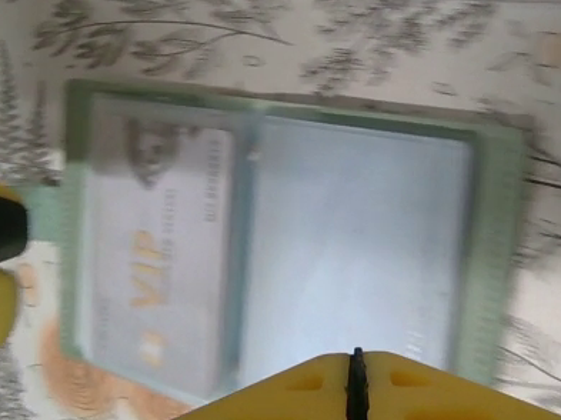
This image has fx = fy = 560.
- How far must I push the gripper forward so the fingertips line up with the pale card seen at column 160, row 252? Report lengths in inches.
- roughly 3.3 in
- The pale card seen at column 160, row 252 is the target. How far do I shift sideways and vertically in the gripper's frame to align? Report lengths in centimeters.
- left 6.3 cm, down 3.1 cm
